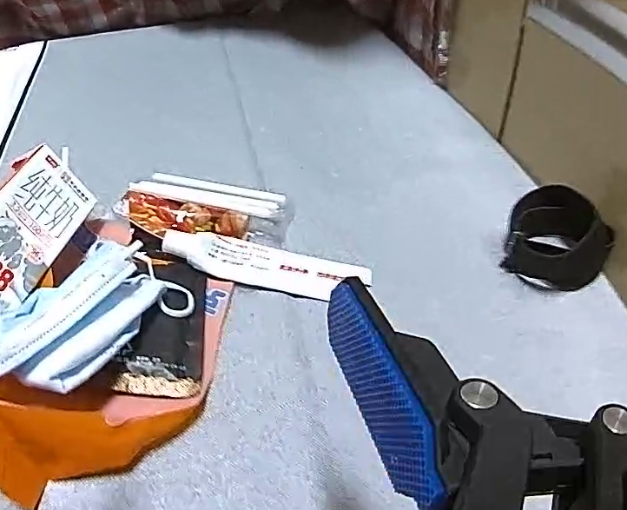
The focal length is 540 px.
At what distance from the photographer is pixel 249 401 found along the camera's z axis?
23.8cm

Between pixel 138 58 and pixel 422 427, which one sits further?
pixel 138 58

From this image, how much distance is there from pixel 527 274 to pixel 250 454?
180 mm

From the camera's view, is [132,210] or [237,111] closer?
[132,210]

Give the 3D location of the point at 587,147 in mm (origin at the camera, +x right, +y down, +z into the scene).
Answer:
(178, -57, 304)

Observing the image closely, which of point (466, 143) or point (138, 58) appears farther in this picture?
point (138, 58)

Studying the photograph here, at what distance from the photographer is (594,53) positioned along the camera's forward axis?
0.276 meters

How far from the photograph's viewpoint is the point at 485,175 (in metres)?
0.367

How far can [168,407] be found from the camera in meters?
0.224

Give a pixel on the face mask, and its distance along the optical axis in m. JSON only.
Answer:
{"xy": [75, 316], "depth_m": 0.206}

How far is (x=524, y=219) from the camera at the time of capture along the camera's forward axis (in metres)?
0.302

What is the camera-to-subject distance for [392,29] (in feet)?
1.677

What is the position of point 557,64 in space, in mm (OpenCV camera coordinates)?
(168, -112, 312)

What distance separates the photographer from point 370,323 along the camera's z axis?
108 mm

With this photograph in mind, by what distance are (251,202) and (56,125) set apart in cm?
20.0

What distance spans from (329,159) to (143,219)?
141 mm

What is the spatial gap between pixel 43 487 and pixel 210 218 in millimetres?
171

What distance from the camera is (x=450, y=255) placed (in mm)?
313
